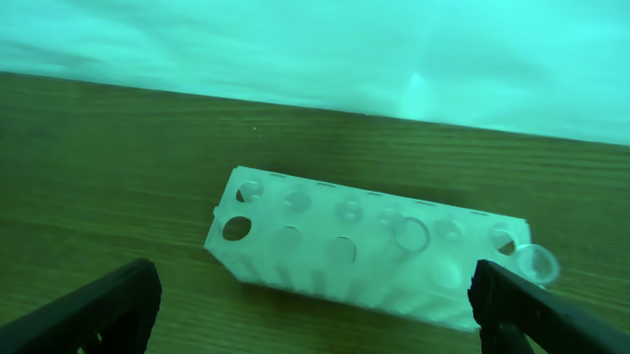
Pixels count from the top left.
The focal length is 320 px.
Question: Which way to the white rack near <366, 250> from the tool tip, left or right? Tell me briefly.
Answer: Easy: right.

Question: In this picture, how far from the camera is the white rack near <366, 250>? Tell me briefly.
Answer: 17.7 cm.

